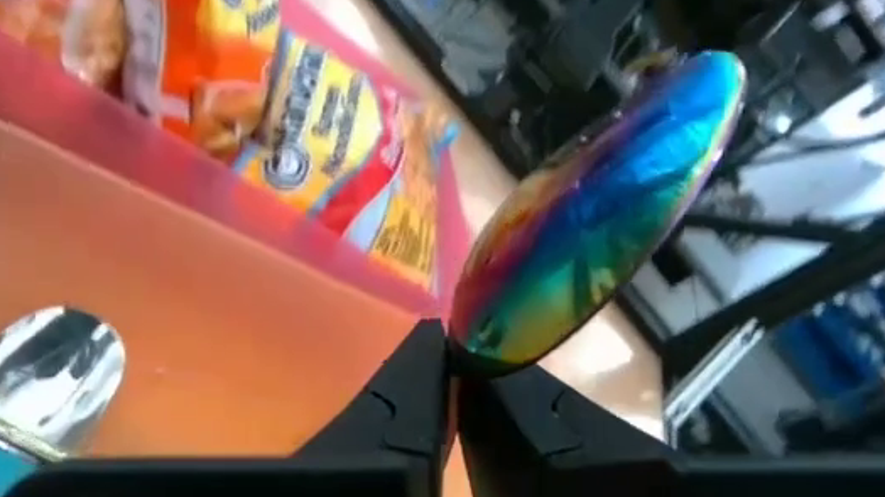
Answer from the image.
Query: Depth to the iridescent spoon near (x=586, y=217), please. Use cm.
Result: 6.9 cm
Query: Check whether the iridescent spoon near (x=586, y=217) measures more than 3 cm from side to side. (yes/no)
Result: No
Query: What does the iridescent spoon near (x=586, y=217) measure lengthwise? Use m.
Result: 0.057 m
